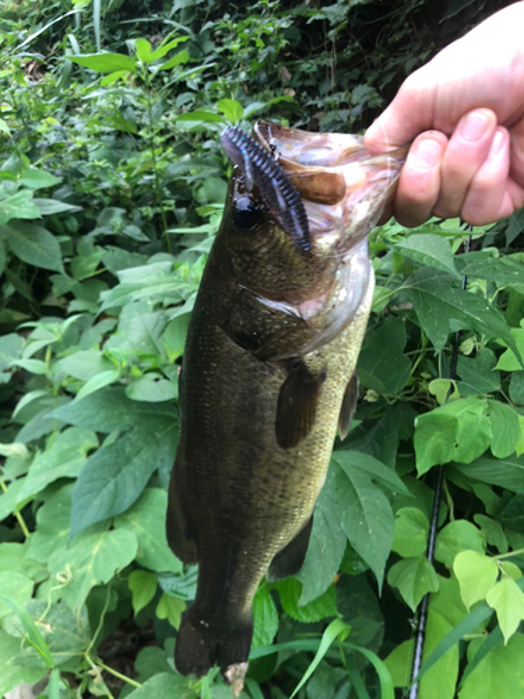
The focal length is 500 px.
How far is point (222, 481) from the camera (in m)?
0.342
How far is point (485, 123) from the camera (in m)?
0.281
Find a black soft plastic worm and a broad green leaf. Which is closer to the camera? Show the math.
Black soft plastic worm: pixel (268, 183), depth ≈ 23.9 cm
Broad green leaf: pixel (364, 515), depth ≈ 35.2 cm
Depths: 23.9 < 35.2
Answer: black soft plastic worm
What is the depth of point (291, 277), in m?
0.289
